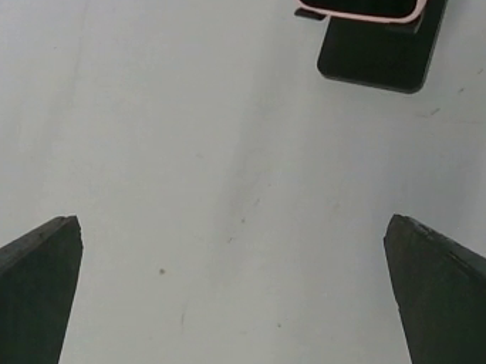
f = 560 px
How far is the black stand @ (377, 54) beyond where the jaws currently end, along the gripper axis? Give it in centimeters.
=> 19.9 cm
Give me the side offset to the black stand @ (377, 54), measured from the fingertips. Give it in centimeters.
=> 9.2 cm to the right
